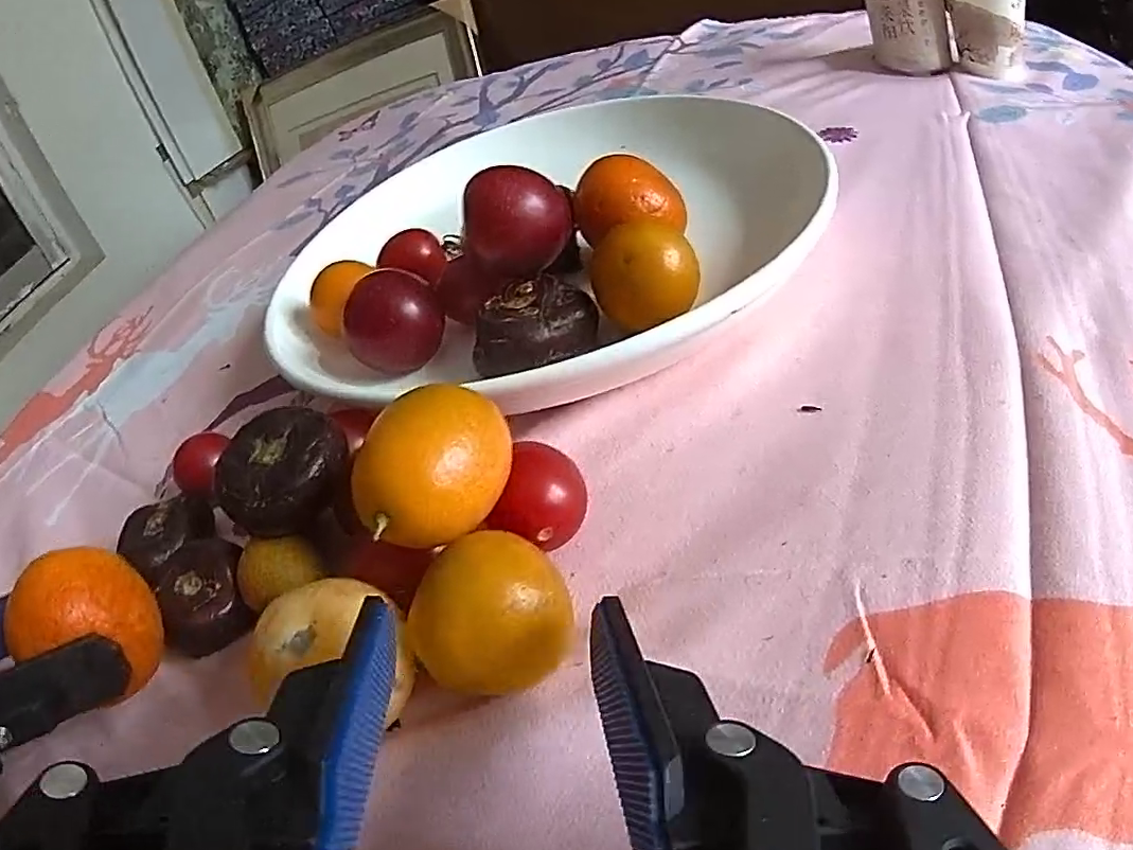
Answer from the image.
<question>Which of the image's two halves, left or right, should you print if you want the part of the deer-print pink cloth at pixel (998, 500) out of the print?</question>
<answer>Left.</answer>
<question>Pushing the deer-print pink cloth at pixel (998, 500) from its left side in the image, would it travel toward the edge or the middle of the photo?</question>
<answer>The edge.</answer>
